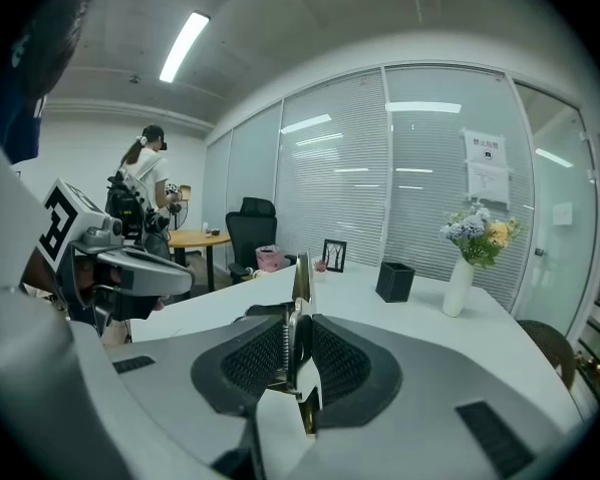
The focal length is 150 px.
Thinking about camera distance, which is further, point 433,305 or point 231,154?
point 231,154

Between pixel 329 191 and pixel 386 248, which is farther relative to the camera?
pixel 329 191

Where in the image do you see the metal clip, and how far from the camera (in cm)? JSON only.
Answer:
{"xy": [300, 285], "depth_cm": 13.5}

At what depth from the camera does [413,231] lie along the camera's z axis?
2.843 ft

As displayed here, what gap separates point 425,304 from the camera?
41.6 centimetres

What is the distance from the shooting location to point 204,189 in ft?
8.734

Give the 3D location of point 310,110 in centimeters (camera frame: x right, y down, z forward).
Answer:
(10.5, -125.7, 120.7)

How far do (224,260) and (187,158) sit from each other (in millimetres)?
2205

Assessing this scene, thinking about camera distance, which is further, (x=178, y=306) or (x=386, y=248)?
(x=386, y=248)

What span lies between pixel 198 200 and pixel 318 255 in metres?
2.804

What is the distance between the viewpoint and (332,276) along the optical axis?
670 mm

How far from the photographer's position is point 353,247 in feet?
3.653

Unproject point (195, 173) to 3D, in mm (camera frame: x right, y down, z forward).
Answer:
(-2125, -1351, 2569)

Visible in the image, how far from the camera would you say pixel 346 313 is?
39.2cm

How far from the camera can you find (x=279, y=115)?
1427 millimetres

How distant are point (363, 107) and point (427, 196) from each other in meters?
0.856

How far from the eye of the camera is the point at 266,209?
1.344 m

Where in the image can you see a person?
(146,186)

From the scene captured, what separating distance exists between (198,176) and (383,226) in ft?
11.010
